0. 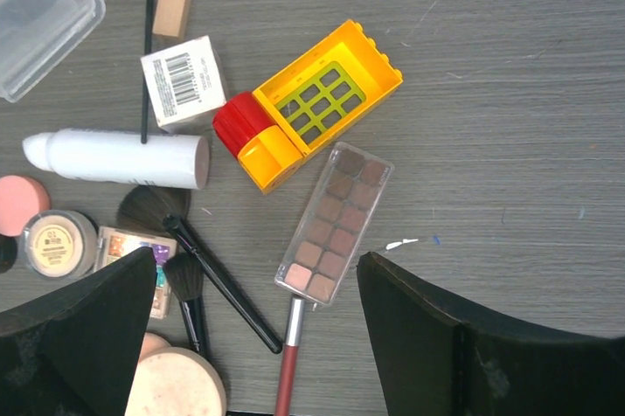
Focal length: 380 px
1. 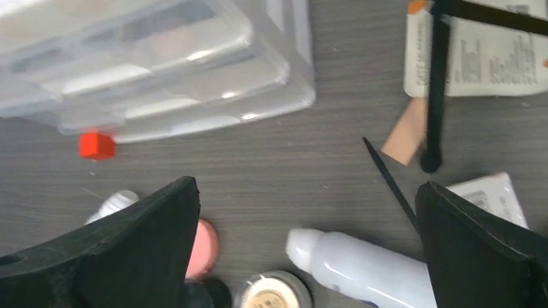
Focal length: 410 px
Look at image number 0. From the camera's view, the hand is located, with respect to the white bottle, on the right.
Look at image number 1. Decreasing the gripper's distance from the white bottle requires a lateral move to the right.
